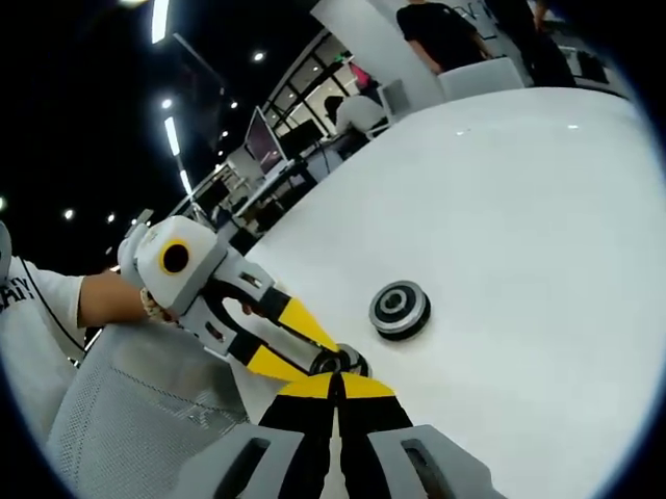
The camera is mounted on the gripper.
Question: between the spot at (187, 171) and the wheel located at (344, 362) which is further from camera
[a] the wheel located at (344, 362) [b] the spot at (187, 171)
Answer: [b]

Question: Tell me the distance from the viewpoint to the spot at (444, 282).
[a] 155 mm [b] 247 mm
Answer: [a]

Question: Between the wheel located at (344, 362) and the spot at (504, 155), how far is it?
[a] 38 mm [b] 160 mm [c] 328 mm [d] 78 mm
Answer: [c]

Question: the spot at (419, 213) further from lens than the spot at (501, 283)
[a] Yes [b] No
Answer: [a]

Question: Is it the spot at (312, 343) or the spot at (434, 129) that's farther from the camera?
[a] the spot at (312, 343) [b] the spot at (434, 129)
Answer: [b]

